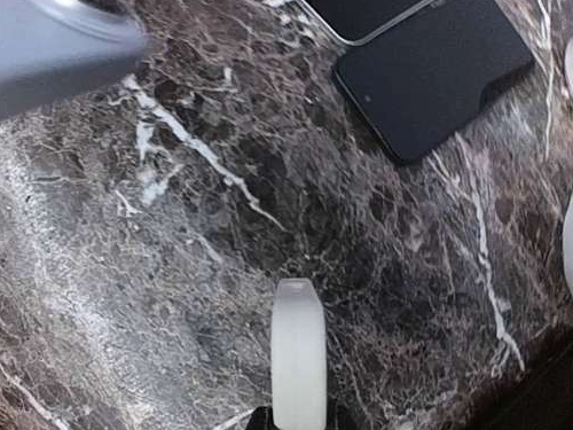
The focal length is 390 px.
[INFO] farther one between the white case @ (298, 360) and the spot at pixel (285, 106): the spot at pixel (285, 106)
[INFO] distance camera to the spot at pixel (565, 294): 22.1 cm
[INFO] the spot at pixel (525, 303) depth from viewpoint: 21.5 cm
